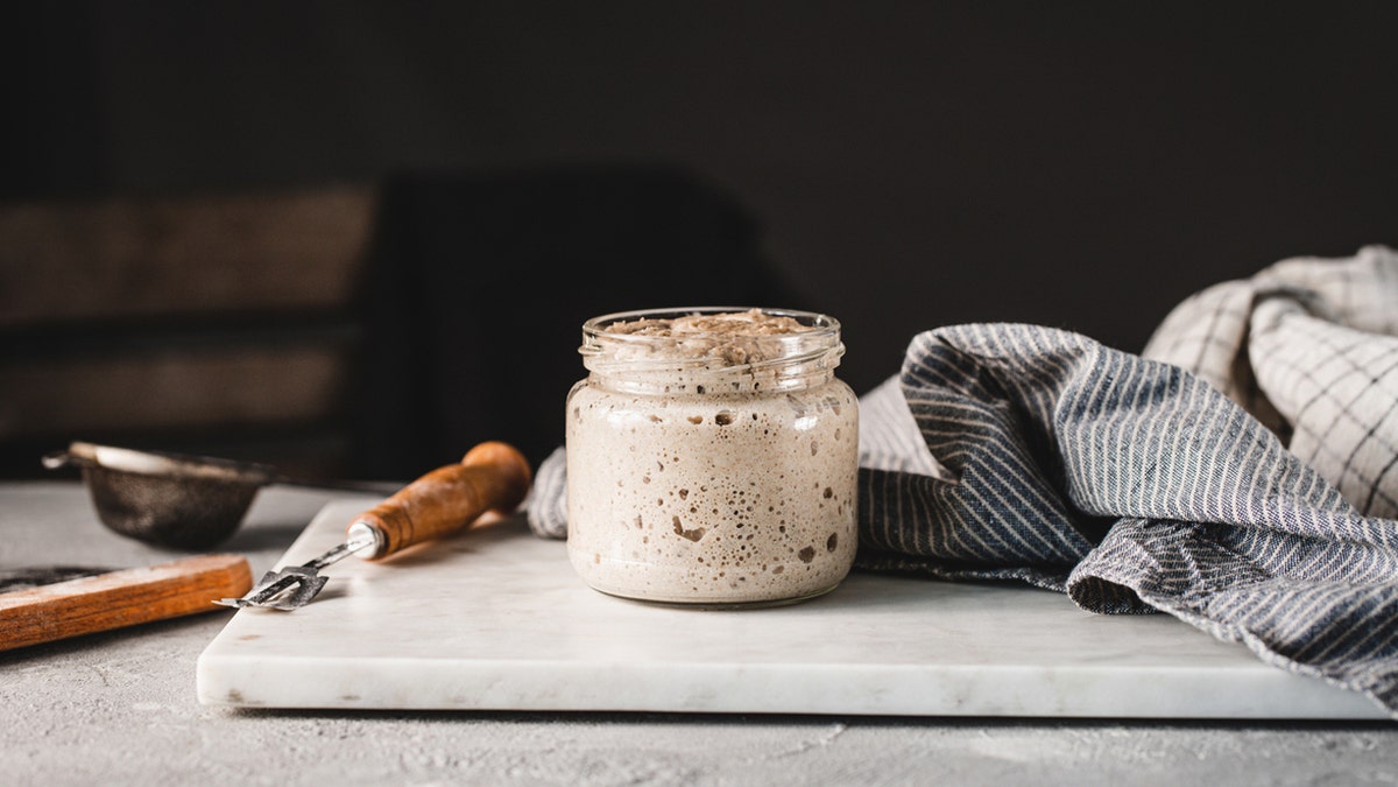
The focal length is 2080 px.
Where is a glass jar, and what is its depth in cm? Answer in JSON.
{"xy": [711, 458], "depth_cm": 59.2}
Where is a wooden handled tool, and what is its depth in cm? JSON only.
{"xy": [408, 520], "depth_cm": 67.8}
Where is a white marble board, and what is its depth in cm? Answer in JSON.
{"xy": [718, 659], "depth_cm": 56.7}
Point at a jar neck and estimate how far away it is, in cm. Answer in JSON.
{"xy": [711, 353], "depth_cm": 59.4}
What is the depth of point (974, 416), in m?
0.655
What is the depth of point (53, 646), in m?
0.628
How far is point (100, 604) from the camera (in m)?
0.630
